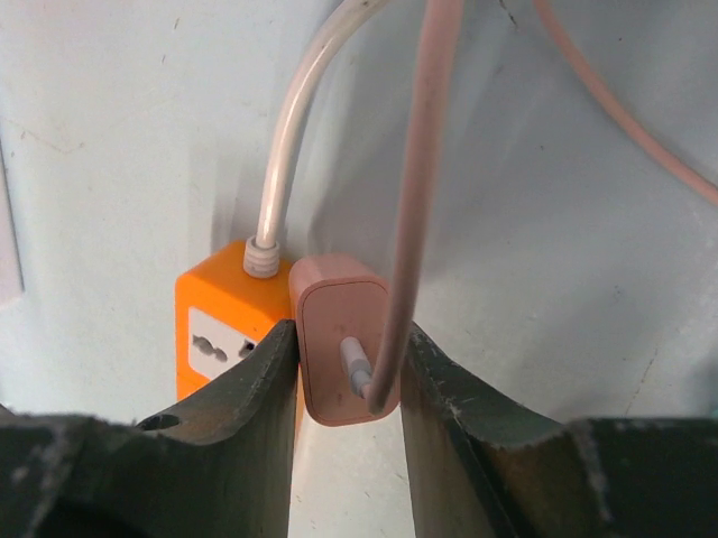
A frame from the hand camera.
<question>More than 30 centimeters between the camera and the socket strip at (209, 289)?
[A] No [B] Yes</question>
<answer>[A] No</answer>
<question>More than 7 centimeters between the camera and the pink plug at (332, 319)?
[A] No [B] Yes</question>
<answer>[B] Yes</answer>
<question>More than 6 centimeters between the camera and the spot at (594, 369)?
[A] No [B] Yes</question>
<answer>[B] Yes</answer>
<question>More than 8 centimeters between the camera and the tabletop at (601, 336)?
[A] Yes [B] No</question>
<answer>[A] Yes</answer>
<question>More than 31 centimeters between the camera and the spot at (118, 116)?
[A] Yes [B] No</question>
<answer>[B] No</answer>
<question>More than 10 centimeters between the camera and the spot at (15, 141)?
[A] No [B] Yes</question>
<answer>[B] Yes</answer>
